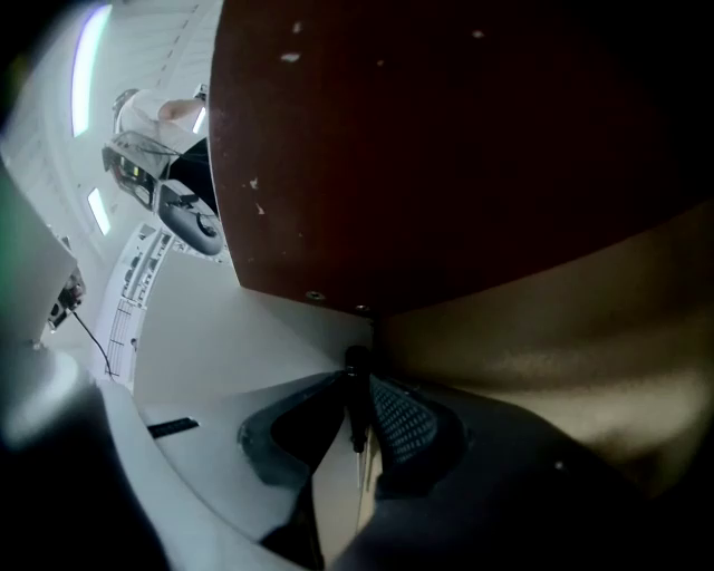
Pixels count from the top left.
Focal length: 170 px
Of the point at (238, 352) and the point at (375, 387), the lower depth value goes to the point at (375, 387).
The camera is separated from the point at (213, 280) by 9.3 cm.
The distance from the camera to the point at (272, 310) is 10.4 cm.
From the lens, the point at (376, 379) is about 7.6 cm away.
Measured from the camera, the point at (259, 356) is 9.4 cm away.
The range from the camera to the point at (304, 393) is 6.1 cm.
The Euclidean distance from the point at (238, 352) to the point at (272, 310) measures 4.1 cm.
